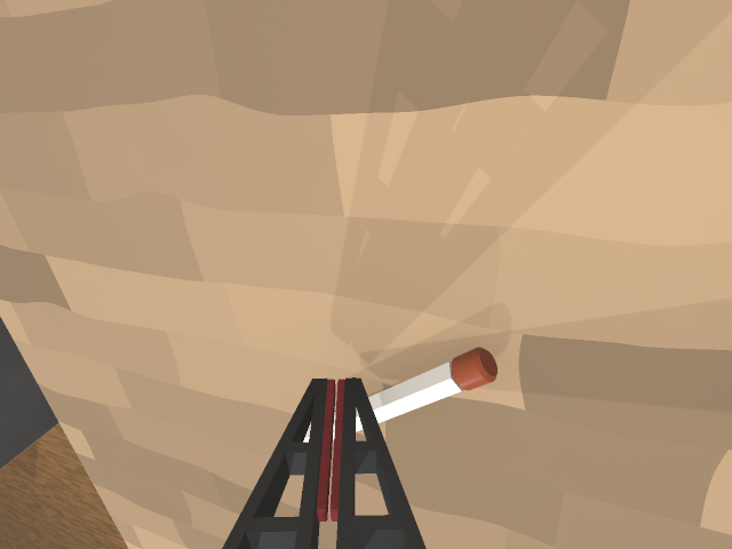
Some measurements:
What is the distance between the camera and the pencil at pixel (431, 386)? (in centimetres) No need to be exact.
12 centimeters
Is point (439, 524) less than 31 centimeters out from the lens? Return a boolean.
True
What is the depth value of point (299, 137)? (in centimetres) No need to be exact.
11 centimeters
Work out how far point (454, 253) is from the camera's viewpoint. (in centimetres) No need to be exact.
11 centimeters
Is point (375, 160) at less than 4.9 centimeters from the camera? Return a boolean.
False
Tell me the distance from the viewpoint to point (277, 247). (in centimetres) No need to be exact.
13 centimeters
